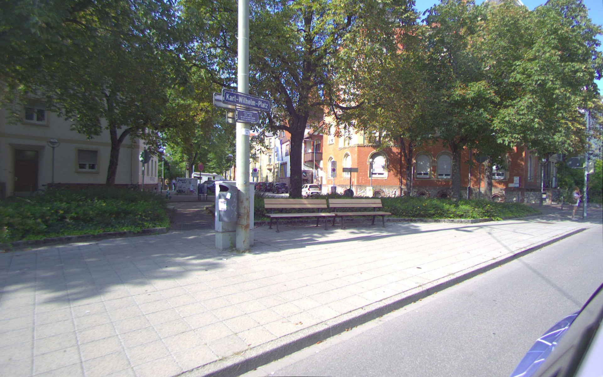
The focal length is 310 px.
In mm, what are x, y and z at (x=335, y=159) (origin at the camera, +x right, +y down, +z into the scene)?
(4482, -2880, 36719)

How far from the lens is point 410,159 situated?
2792cm

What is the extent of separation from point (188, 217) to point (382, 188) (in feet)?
76.4

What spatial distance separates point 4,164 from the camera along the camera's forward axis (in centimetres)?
2005

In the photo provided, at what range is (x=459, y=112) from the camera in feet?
46.4

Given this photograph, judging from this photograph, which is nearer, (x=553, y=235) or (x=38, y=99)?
(x=553, y=235)

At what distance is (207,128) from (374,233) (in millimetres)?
6274

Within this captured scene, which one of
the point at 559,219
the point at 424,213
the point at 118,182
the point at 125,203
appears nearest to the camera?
the point at 125,203

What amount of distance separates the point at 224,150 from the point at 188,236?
4415 cm

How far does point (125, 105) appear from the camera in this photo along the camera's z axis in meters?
10.6

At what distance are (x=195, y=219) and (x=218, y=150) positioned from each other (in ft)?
131

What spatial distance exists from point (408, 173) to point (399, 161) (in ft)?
10.6

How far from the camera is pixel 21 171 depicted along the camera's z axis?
21215mm

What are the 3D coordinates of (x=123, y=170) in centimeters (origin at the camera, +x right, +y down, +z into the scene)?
(-1375, -113, 2463)

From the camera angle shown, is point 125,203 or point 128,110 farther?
point 128,110

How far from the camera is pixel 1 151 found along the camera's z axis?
65.4 feet

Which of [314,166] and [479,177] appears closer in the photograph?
[479,177]

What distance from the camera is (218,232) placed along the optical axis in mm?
6298

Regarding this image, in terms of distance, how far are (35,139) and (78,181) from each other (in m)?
3.62

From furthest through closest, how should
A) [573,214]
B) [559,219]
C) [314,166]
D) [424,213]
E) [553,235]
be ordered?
[314,166] → [573,214] → [559,219] → [424,213] → [553,235]

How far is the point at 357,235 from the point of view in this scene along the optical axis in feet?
26.7

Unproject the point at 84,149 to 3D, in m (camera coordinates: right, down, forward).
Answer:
(-15.78, -2.52, 23.06)

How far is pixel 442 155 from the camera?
3083 centimetres
